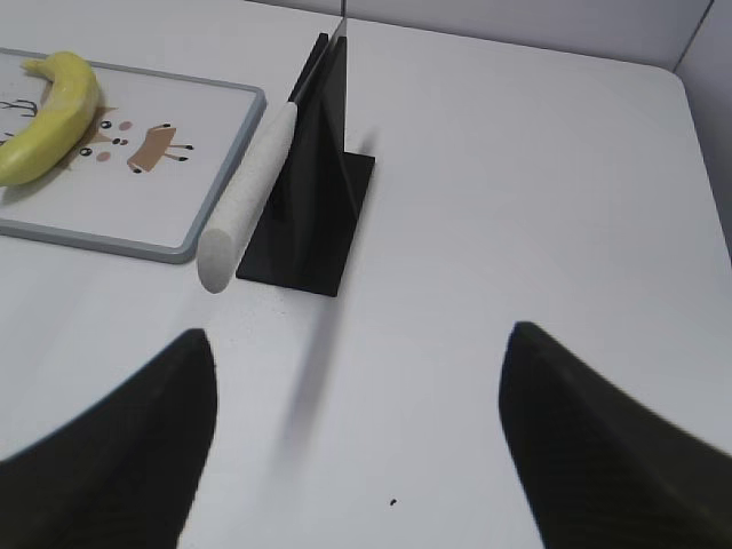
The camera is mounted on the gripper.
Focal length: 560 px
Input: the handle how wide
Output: It's about 20 millimeters across.
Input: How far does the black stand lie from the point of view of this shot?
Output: Depth: 381 millimeters.
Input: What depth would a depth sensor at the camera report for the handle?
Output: About 268 millimeters.
